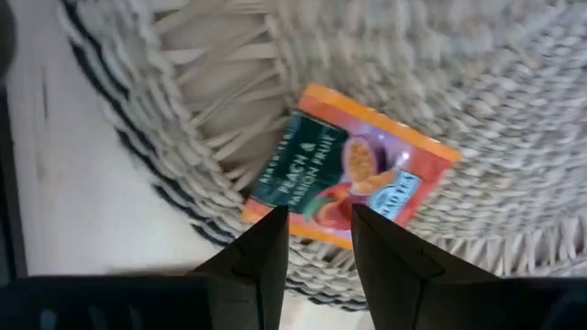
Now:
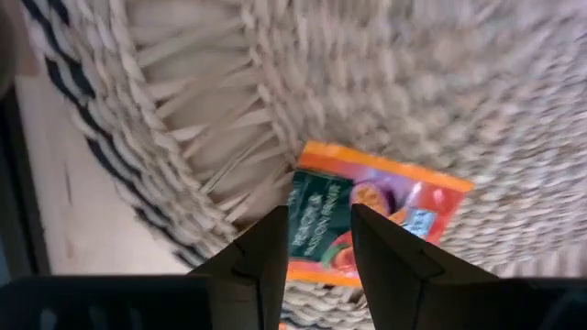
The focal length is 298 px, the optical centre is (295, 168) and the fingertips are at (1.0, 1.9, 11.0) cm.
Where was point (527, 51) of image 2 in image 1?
[540, 25]
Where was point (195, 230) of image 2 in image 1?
[180, 164]
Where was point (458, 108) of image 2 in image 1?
[461, 75]
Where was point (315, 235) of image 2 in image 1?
[302, 183]
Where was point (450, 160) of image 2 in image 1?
[444, 129]
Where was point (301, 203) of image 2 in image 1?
[293, 147]
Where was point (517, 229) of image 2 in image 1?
[491, 208]
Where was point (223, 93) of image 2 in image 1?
[228, 16]
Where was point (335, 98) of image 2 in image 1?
[343, 44]
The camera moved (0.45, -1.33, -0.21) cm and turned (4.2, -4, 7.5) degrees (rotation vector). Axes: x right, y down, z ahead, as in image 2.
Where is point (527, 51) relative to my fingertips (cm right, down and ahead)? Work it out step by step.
Match in image 1: (540, 25)
Lens distortion: small
With the camera's turn undone = (540, 25) rotated by (-4.2, 4, -7.5) degrees = (546, 11)
Disparity in y = 11 - 51 = -40 px
Pixels from centre = 11 - 168 = -157 px
Depth = (focal length * move down - pixels from centre * move ahead) / disparity = (298 * (-1.33) - (-157) * (-0.21)) / (-40) = (-396.34 - 32.97) / (-40) = -429.31 / (-40) = 10.7 cm
Right of the camera: about 8.5 cm
Down from the camera: about -4.2 cm
Offset = (right, down, depth) - fingertips = (8.5, -4.2, 10.7) - (1.0, 1.9, 11.0) = (7.5, -6.1, -0.3) cm
If I closed now, would that point be between the fingertips? no
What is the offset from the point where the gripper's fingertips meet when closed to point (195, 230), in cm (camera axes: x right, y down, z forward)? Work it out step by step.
Match in image 1: (180, 164)
Lens distortion: small
With the camera's turn undone = (180, 164) rotated by (-4.2, 4, -7.5) degrees = (205, 199)
Disparity in y = 199 - 230 = -31 px
Pixels from centre = 199 - 168 = 31 px
Depth = (focal length * move down - pixels from centre * move ahead) / disparity = (298 * (-1.33) - 31 * (-0.21)) / (-31) = (-396.34 - (-6.51)) / (-31) = -389.83 / (-31) = 12.6 cm
Right of the camera = (x - centre x) * depth / focal length = (195 - 295) * 12.6 / 298 = -4.2 cm
Down from the camera = (y - centre y) * depth / focal length = (230 - 168) * 12.6 / 298 = 2.6 cm
Offset = (right, down, depth) - fingertips = (-4.2, 2.6, 12.6) - (1.0, 1.9, 11.0) = (-5.2, 0.7, 1.6) cm
If I closed now, would that point be between the fingertips? no
